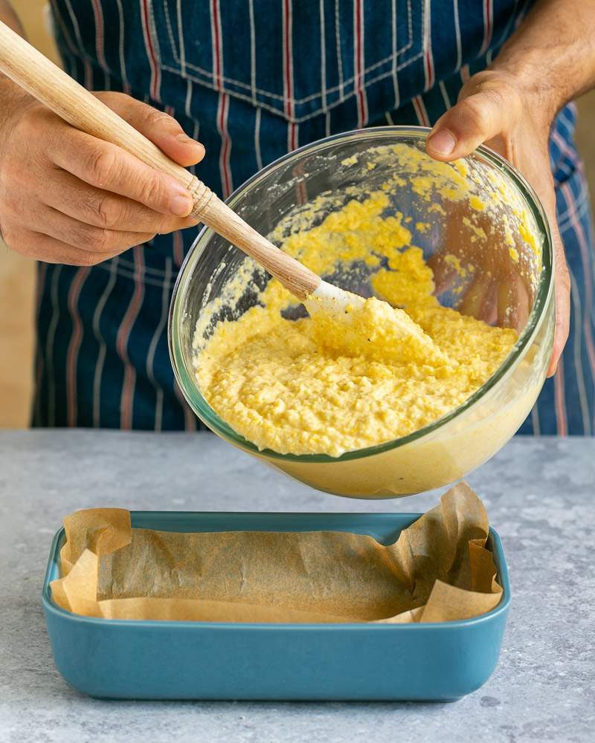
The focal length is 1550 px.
1. Can the hand, opened 0.52 metres, get around the clear glass bowl rim at pixel x=423, y=432?
Yes.
2. Looking at the picture, what's the actual width of the glass mixing bowl at pixel x=442, y=230? A rough figure will do.
The true width of the glass mixing bowl at pixel x=442, y=230 is 0.22 metres.
3. Distance from the glass mixing bowl at pixel x=442, y=230 to the brown parchment paper at pixel x=282, y=572? A rough figure will do.
The vector from the brown parchment paper at pixel x=282, y=572 to the glass mixing bowl at pixel x=442, y=230 has a length of 0.23 metres.
4. How long is the teal baking dish at pixel x=273, y=645? A rough figure will do.
Along its longest axis, the teal baking dish at pixel x=273, y=645 measures 0.23 metres.
5. How far off is the teal baking dish at pixel x=273, y=645 from whoever took this picture? A rough figure will do.
The teal baking dish at pixel x=273, y=645 has a depth from the camera of 0.79 metres.
